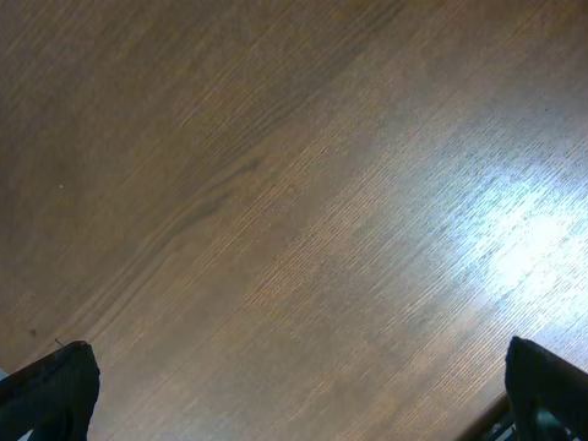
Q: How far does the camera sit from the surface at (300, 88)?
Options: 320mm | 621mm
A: 320mm
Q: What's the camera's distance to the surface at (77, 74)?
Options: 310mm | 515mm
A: 310mm
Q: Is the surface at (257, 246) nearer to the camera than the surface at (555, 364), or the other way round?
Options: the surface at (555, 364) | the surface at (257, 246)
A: the surface at (555, 364)
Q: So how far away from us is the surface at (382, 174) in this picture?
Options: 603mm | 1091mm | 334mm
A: 334mm
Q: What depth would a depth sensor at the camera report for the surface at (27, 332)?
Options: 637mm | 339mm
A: 339mm
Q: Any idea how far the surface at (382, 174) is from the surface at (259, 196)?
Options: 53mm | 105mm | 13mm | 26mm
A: 105mm
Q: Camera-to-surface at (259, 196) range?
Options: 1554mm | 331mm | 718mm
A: 331mm
